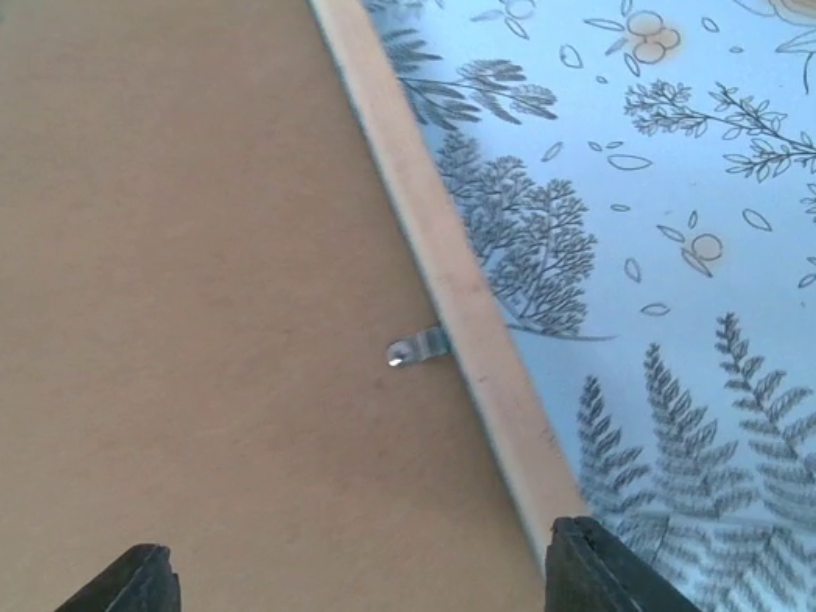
is the gripper's straight-ahead path within 40 mm of the small metal clip at (x=424, y=344)?
1. No
2. Yes
Answer:
2. Yes
Choose left or right: where is the brown backing board at (x=38, y=281) relative to the gripper in the picture?
1. left
2. right
Answer:
1. left
